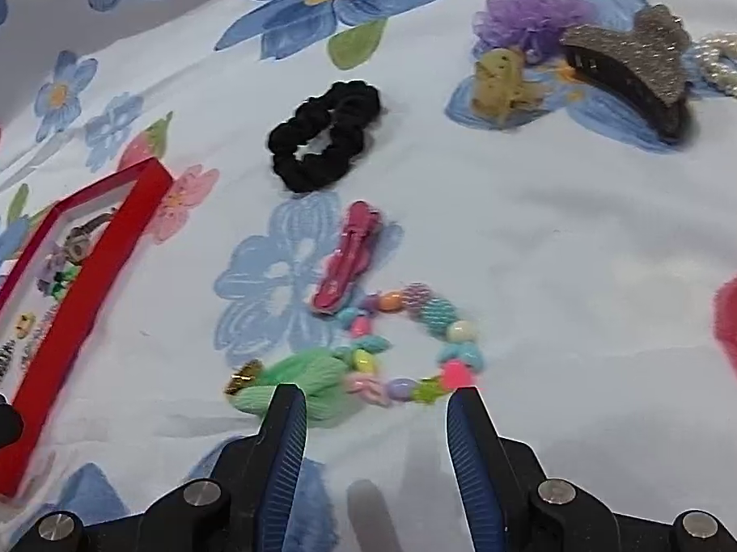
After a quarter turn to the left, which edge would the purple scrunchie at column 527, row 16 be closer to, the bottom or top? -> top
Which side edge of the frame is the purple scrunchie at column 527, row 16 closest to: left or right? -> right
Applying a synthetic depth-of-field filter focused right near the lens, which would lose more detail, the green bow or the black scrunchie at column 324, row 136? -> the black scrunchie
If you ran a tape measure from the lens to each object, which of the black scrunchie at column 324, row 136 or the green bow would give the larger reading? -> the black scrunchie
